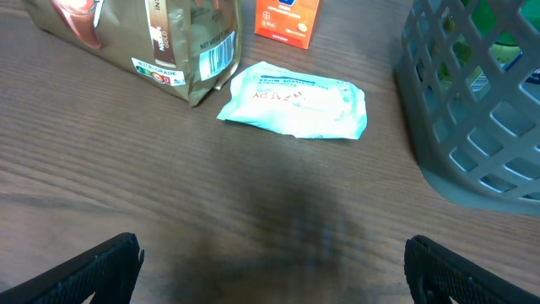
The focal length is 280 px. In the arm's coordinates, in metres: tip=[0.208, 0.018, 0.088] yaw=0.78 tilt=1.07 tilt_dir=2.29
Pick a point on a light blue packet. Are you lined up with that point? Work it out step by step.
Light blue packet: at (305, 105)
Spot straight below the gripper: (252, 292)
Gap right in the picture: about 0.036 m
Gap up in the picture: about 0.140 m
Picture right, in the arm's axes = (cos(yaw), sin(yaw)) = (cos(0.78), sin(0.78)) = (0.711, 0.703)
Picture up, in the arm's axes = (-sin(yaw), cos(yaw)) = (-0.703, 0.711)
Move = gap right * picture right + gap up * picture up = 0.036 * (0.711, 0.703) + 0.140 * (-0.703, 0.711) = (-0.073, 0.125) m
Goal = tip + move = (0.208, 0.018) + (-0.073, 0.125) = (0.135, 0.143) m
Distance to move = sqrt((-0.073)^2 + 0.125^2) = 0.145 m
Lined up (within 0.02 m)? 0.145 >= 0.02, so no
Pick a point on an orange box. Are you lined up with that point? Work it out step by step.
Orange box: at (285, 17)
Spot straight below the gripper: (252, 292)
Gap right in the picture: about 0.021 m
Gap up in the picture: about 0.269 m
Picture right, in the arm's axes = (cos(yaw), sin(yaw)) = (cos(0.78), sin(0.78)) = (0.711, 0.703)
Picture up, in the arm's axes = (-sin(yaw), cos(yaw)) = (-0.703, 0.711)
Move = gap right * picture right + gap up * picture up = 0.021 * (0.711, 0.703) + 0.269 * (-0.703, 0.711) = (-0.174, 0.206) m
Goal = tip + move = (0.208, 0.018) + (-0.174, 0.206) = (0.034, 0.224) m
Distance to move = sqrt((-0.174)^2 + 0.206^2) = 0.270 m
Lined up (within 0.02 m)? 0.270 >= 0.02, so no
